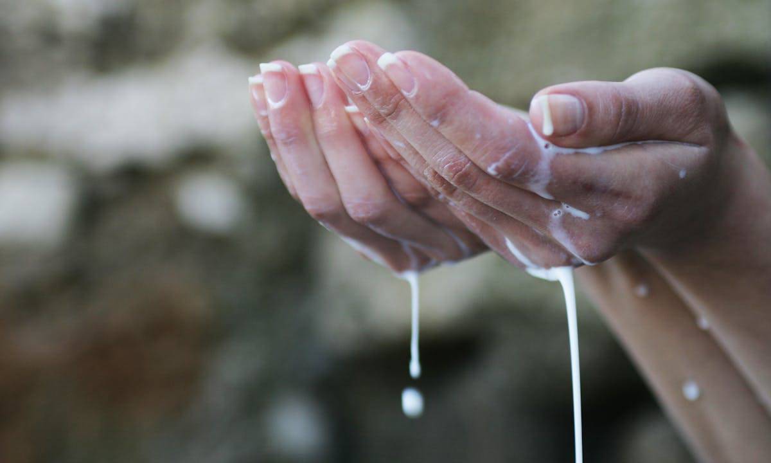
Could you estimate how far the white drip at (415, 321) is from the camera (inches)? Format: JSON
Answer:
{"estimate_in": 11.3}
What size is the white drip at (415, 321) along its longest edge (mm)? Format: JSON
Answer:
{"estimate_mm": 35}
